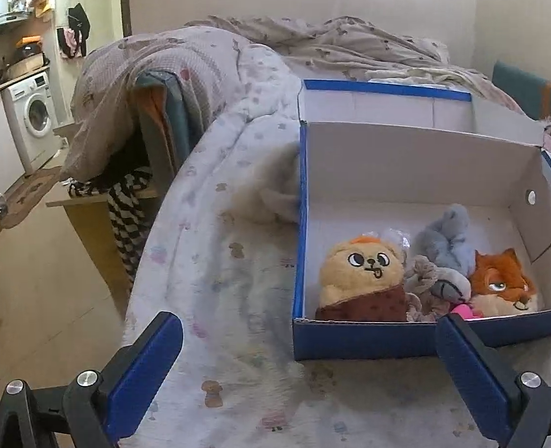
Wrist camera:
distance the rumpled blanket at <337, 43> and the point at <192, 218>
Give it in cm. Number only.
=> 130.5
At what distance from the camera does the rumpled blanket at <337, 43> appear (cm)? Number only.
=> 129.4
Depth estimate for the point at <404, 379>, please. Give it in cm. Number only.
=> 24.1
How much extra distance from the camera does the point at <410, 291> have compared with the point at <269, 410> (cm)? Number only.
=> 6.6
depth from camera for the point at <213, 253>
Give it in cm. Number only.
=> 38.6
